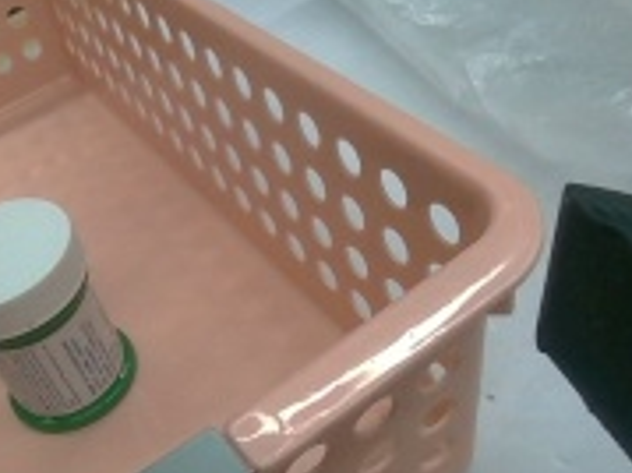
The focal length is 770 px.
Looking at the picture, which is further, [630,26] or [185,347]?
[630,26]

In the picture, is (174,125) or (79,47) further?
(79,47)

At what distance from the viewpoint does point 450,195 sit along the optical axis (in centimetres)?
14.4

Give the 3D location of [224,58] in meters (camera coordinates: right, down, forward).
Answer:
(-0.025, -0.047, 0.202)

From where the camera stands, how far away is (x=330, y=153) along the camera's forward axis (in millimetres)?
177

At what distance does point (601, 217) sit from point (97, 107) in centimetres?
26.9

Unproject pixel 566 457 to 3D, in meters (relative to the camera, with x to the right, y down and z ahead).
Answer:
(0.058, 0.052, 0.185)

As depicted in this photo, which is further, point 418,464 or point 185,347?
point 185,347

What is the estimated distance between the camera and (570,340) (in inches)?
4.04

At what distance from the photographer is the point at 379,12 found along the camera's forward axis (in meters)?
0.344

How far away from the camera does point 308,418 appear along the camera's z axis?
4.27 inches

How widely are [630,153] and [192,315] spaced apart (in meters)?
0.150

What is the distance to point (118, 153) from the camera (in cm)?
30.0

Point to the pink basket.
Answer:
(397, 298)

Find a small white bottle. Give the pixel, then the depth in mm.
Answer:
(51, 305), 179 mm

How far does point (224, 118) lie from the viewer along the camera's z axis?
8.74 inches

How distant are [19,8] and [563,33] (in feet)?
0.740

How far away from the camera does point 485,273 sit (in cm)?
12.2

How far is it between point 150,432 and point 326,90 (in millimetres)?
104
